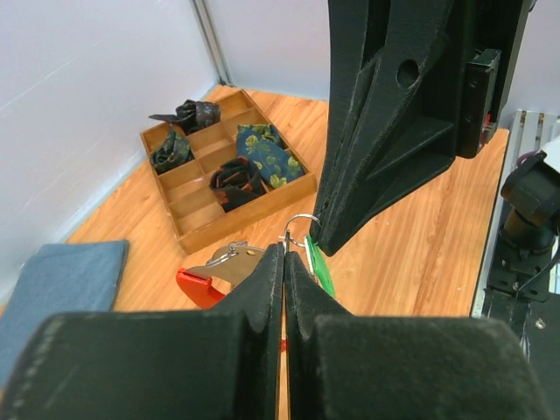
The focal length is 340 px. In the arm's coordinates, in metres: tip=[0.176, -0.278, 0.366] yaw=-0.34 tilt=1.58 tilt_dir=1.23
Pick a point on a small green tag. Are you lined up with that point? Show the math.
Small green tag: pixel (313, 249)
Where the gripper would land, going straight down: (338, 414)
Offset right in the picture ≈ 0.012 m, ignoring height (the point only appears left of the landing spot because of the viewpoint)
Offset up in the picture ≈ 0.007 m
Picture right, in the arm's axes = (cos(yaw), sin(yaw)) = (cos(-0.34), sin(-0.34)) = (0.943, -0.333)
Picture up, in the arm's axes = (-sin(yaw), cos(yaw)) = (0.333, 0.943)
Move = offset right · picture right + offset up · picture up = 0.012 · (0.943, -0.333) + 0.007 · (0.333, 0.943) = (0.014, 0.003) m
Target = tip + move = (0.176, -0.278) + (0.014, 0.003) = (0.190, -0.275) m
Distance to move = √(0.014² + 0.003²) = 0.014 m
Lined up (within 0.02 m)? 0.014 < 0.02, so yes
